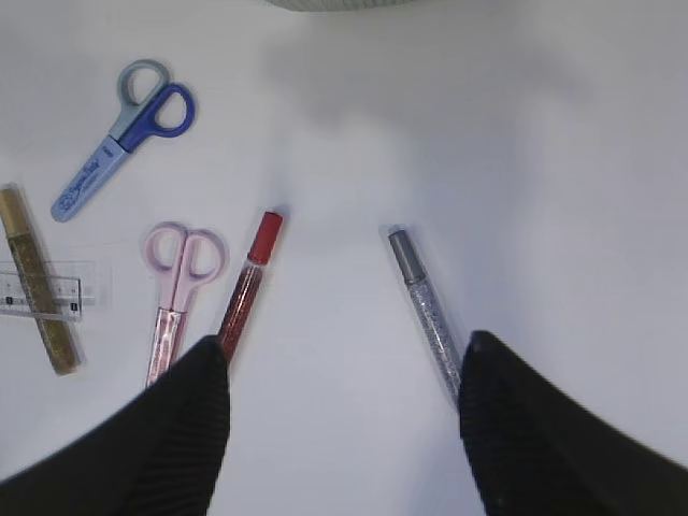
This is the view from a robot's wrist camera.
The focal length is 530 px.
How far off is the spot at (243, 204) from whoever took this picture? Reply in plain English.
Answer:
Seen from the camera, the spot at (243, 204) lies at a depth of 34.2 cm.
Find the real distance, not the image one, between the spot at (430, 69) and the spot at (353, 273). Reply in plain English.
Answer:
The vector from the spot at (430, 69) to the spot at (353, 273) has a length of 13.4 cm.
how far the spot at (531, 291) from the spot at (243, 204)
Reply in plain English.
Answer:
Measured point to point, the spot at (531, 291) and the spot at (243, 204) are 19.0 cm apart.
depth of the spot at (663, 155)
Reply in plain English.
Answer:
The estimated depth of the spot at (663, 155) from the camera is 31.0 cm.
